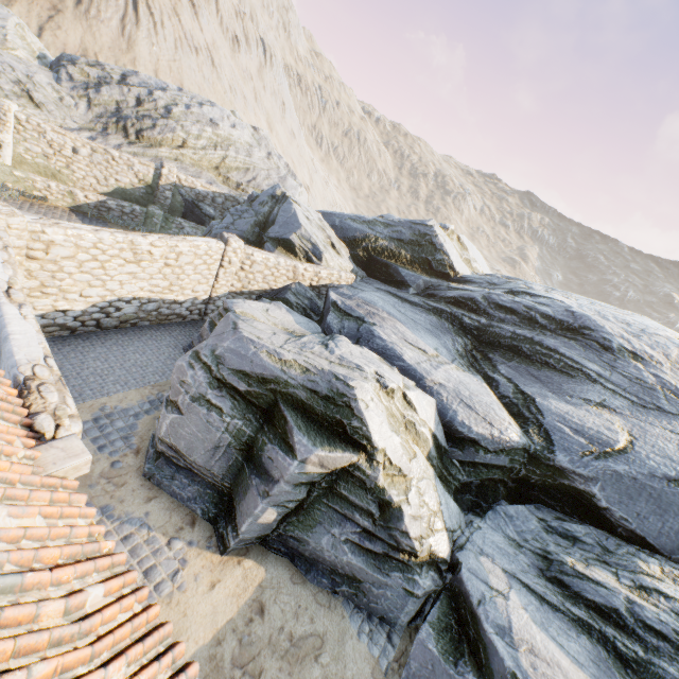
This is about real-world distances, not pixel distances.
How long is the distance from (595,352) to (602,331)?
3.38 ft

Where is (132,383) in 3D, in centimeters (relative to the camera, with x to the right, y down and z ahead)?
(-532, 113, 871)

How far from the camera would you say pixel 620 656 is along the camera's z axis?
5.72 m

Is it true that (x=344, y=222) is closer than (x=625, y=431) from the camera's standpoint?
No

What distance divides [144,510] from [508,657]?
21.3 ft

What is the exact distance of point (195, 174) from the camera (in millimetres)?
20859

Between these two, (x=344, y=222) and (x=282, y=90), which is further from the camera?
(x=282, y=90)

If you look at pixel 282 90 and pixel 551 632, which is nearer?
pixel 551 632

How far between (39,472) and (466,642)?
22.1 feet

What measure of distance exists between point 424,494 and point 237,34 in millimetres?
86451

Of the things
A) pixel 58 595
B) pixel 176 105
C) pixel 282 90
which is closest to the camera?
pixel 58 595

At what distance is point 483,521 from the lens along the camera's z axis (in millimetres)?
8109

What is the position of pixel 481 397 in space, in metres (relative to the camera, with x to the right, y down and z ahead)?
(3.91, 1.60, 9.38)

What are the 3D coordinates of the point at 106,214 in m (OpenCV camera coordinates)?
(-11.14, -5.96, 16.23)

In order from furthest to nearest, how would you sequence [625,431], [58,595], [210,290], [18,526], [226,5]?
[226,5] → [210,290] → [625,431] → [18,526] → [58,595]

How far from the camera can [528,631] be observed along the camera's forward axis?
561 cm

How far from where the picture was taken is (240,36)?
6538 centimetres

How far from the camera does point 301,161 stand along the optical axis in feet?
249

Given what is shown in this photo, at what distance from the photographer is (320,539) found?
659cm

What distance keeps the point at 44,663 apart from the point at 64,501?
1605mm

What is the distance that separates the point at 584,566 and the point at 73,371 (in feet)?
39.8

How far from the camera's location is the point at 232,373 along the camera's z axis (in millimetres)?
6836

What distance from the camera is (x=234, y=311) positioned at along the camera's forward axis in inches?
365
